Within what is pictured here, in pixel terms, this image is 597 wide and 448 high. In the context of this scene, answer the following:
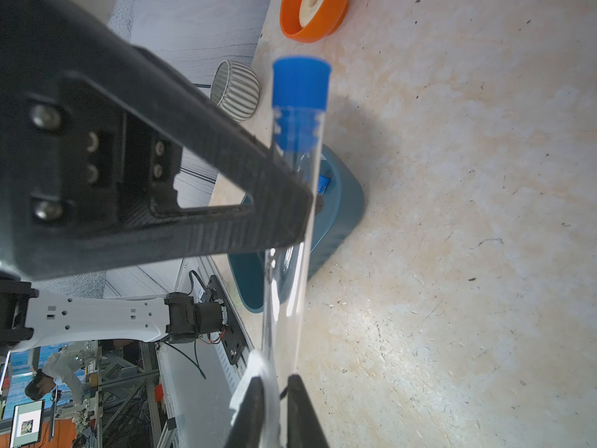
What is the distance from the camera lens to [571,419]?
0.183 m

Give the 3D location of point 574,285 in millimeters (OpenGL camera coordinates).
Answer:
(191, -40, -190)

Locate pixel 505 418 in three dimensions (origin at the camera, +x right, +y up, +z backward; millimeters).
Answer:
(164, -144, -206)

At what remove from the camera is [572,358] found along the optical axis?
0.187 meters

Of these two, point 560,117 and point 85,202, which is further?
point 560,117

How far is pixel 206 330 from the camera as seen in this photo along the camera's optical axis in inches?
19.34

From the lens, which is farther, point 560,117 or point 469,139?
point 469,139

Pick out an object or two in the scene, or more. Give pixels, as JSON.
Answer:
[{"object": "held test tube", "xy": [288, 291]}]

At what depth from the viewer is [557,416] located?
18.7cm

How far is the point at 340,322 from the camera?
1.072 ft

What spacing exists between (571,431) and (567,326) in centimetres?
6.6

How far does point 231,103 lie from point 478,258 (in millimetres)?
438

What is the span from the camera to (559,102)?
8.17 inches

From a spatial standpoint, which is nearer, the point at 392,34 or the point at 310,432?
the point at 310,432

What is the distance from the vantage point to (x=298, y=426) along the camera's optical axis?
0.066 meters

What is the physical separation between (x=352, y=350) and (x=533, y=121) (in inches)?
10.48

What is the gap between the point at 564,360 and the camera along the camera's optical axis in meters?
0.189

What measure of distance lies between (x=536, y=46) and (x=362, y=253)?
21.6 centimetres
